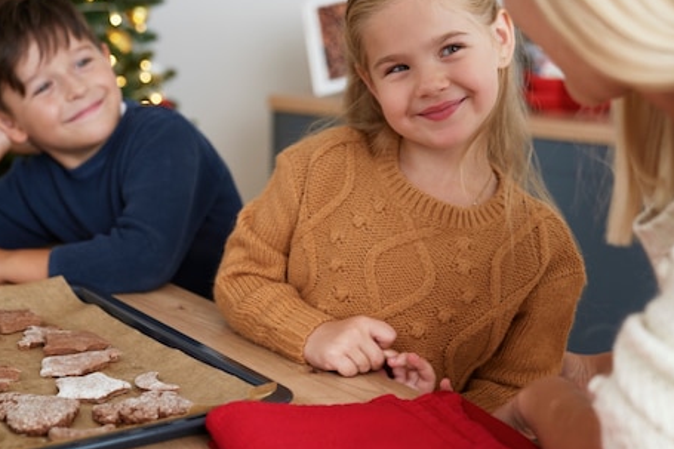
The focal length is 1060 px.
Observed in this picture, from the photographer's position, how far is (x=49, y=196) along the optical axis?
5.91 ft

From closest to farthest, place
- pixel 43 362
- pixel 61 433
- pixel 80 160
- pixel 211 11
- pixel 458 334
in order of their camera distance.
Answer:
pixel 61 433 < pixel 43 362 < pixel 458 334 < pixel 80 160 < pixel 211 11

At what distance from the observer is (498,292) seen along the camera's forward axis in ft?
4.52

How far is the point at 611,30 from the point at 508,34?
0.76 m

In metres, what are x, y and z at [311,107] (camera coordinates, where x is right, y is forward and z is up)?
(-0.09, 3.63, 0.40)

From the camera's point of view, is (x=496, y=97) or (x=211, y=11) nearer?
(x=496, y=97)

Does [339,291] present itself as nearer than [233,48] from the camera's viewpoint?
Yes

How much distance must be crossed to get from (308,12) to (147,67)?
1.97 feet

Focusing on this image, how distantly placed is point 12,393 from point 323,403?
0.98 feet

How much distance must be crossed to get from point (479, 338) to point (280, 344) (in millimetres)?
298

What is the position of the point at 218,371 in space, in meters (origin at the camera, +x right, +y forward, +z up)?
(-0.12, 1.09, -0.15)

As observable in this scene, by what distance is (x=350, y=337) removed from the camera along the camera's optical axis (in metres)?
1.19

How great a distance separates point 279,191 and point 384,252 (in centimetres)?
17

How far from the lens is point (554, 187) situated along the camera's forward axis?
299cm

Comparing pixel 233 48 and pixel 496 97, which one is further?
pixel 233 48

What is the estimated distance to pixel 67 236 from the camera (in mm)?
1780

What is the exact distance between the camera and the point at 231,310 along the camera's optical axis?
130 centimetres

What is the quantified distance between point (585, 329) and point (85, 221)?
4.91 feet

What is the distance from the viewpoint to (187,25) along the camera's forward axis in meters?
4.06

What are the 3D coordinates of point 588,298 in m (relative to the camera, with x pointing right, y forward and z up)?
(0.69, 2.89, -0.20)

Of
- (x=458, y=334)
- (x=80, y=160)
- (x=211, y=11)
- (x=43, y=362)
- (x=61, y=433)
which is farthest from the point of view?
(x=211, y=11)

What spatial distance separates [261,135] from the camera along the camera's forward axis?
410 cm

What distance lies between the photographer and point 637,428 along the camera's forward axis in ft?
2.13
